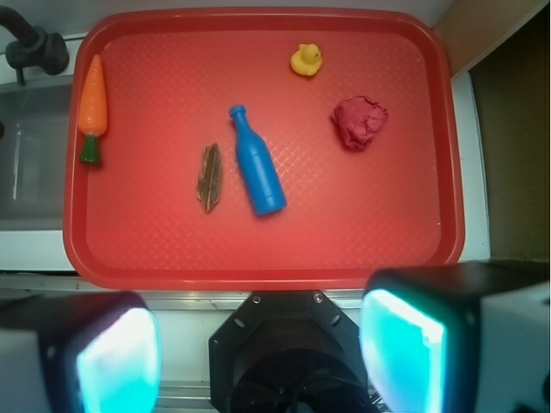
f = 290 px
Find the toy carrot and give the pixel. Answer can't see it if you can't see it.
x=93, y=107

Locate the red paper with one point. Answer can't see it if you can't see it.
x=359, y=122

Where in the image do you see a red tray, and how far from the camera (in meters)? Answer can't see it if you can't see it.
x=258, y=258, 0.295 m

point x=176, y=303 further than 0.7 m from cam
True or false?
false

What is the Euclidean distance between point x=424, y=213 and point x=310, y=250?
approx. 0.131 m

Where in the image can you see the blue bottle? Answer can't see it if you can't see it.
x=256, y=162

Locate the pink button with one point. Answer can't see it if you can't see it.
can't see it

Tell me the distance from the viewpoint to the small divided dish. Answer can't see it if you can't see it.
can't see it

